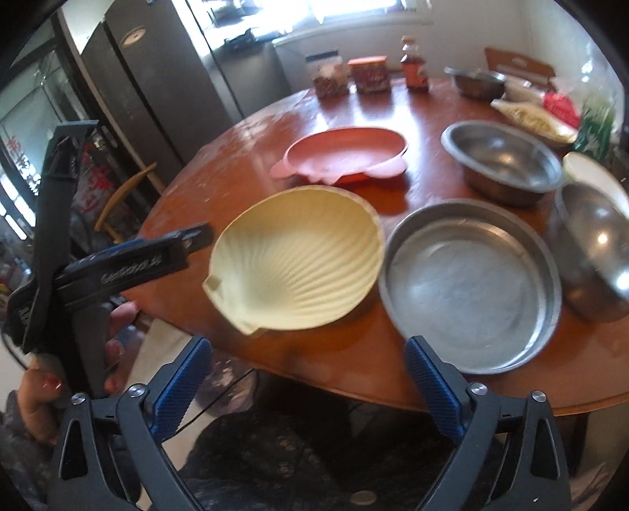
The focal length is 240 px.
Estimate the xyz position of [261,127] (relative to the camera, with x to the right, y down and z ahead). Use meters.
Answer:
(-0.118, -0.337, 0.501)

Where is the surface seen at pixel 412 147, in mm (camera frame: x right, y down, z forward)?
(135, -160, 272)

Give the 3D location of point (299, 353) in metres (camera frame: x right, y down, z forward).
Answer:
(-0.007, 0.058, 0.158)

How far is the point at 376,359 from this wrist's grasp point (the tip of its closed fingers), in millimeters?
47

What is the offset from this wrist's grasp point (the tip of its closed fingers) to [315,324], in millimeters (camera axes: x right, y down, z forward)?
(2, -3, 13)

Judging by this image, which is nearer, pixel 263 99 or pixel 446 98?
pixel 446 98

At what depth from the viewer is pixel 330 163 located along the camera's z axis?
0.294m

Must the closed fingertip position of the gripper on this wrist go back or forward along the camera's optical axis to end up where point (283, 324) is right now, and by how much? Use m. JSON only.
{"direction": "forward", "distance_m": 0.028}

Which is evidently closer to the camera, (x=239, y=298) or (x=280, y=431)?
(x=239, y=298)

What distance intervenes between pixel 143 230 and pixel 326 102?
1.706 feet

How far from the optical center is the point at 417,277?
162 mm

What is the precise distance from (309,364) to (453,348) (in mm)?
94

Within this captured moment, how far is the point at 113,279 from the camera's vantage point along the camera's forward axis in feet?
0.309

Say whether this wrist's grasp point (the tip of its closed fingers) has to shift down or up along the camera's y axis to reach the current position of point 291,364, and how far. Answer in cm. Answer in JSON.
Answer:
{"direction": "down", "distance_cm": 2.9}

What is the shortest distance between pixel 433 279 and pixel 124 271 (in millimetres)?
194

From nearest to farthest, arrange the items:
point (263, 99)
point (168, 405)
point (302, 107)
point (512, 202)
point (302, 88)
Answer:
point (168, 405) → point (512, 202) → point (302, 107) → point (263, 99) → point (302, 88)

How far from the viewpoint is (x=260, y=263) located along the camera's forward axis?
21.6cm

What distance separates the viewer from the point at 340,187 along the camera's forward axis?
0.829 ft

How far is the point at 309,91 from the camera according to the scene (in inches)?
26.00

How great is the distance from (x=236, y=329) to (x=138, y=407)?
0.132 meters

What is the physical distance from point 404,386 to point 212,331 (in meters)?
0.156

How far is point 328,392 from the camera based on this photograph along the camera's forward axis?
138 mm

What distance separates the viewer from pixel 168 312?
0.723 ft

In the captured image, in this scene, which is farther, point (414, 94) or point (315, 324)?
point (414, 94)

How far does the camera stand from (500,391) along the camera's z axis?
3.89 inches

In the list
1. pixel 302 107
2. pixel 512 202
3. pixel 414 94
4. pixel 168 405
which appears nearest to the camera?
pixel 168 405

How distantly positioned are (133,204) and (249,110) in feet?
3.805
